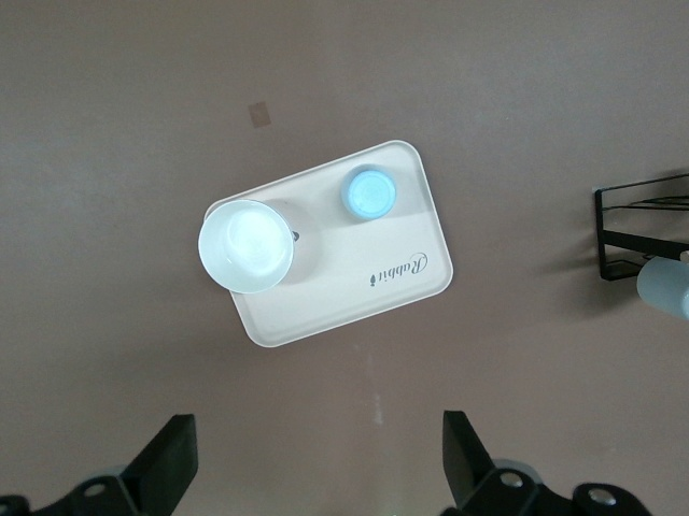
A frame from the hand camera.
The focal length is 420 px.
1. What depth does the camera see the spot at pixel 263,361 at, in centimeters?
61.7
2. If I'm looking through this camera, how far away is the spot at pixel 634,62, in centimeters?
53.9
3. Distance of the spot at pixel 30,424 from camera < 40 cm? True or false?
False
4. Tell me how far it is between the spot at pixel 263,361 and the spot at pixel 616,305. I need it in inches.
20.6
